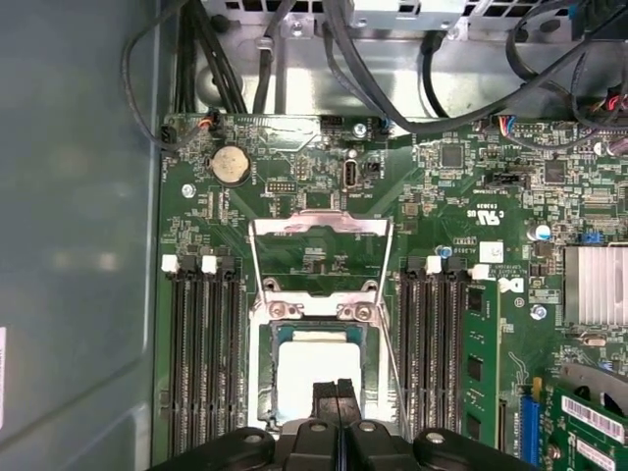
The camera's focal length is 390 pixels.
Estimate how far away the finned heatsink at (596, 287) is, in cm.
20.8
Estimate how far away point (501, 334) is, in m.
0.21
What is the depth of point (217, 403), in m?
0.21
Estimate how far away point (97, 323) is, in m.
0.16
